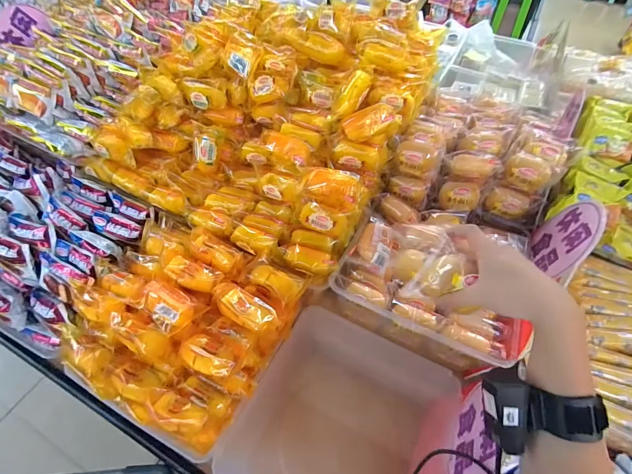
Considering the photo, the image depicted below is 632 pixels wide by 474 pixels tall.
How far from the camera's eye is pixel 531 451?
0.983 feet

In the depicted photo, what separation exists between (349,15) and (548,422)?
0.684 meters

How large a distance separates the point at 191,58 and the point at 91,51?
326 millimetres

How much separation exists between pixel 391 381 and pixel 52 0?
4.977 feet

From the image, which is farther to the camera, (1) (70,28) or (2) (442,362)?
(1) (70,28)

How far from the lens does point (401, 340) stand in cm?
58.5

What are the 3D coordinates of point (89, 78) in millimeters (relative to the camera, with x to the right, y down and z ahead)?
(-525, -366, 764)

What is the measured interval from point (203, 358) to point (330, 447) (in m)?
0.345

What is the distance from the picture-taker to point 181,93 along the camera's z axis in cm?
66.8

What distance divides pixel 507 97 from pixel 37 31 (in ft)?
3.986

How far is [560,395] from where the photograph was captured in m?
0.284

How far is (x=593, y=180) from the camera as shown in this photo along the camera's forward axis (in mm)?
601

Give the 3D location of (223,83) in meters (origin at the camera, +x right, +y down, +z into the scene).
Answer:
(-0.176, -0.294, 0.630)

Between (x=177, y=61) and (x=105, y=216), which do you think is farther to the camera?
(x=177, y=61)

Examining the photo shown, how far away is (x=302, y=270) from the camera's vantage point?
54.4cm

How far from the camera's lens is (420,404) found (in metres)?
0.628

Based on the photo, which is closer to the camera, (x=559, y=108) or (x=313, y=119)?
(x=313, y=119)

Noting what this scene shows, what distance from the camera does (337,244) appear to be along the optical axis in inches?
23.03

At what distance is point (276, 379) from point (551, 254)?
548 millimetres

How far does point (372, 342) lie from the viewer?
692 mm

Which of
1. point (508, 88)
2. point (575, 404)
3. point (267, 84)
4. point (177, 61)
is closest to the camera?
point (575, 404)

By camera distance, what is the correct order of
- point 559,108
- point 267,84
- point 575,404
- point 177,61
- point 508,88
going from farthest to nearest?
point 508,88, point 559,108, point 177,61, point 267,84, point 575,404

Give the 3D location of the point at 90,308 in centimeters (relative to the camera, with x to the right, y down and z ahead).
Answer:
(-34.9, 11.0, 51.2)
